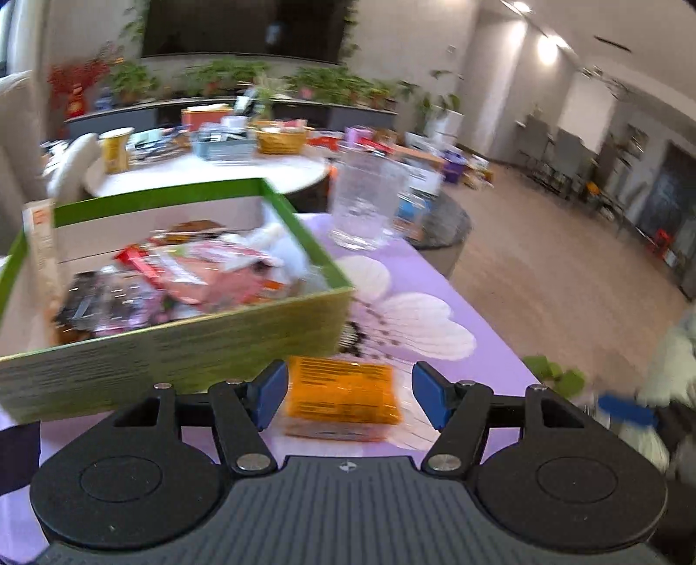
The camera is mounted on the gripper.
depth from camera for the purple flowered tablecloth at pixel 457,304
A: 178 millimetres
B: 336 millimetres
B: 336 millimetres
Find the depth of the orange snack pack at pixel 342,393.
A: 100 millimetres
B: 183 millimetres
B: 183 millimetres
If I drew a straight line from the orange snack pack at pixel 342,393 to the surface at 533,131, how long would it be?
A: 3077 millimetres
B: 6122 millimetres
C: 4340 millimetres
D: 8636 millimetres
C: 4340 millimetres
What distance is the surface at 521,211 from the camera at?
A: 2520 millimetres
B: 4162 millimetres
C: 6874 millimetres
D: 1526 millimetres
A: 2520 millimetres
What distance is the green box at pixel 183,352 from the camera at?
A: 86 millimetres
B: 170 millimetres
B: 170 millimetres
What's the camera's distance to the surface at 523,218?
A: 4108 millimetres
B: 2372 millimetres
B: 2372 millimetres
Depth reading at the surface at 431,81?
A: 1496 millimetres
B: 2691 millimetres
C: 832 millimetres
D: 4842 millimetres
B: 2691 millimetres
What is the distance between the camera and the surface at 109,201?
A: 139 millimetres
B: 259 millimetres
B: 259 millimetres
